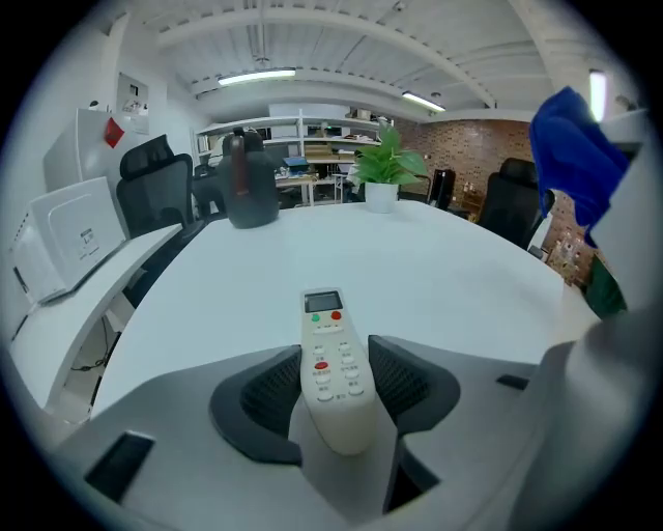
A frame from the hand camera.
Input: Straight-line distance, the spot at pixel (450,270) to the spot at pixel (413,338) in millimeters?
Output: ~143 millimeters
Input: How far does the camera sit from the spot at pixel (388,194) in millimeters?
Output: Close to 391 millimeters.
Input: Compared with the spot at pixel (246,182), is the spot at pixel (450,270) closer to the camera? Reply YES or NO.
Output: YES
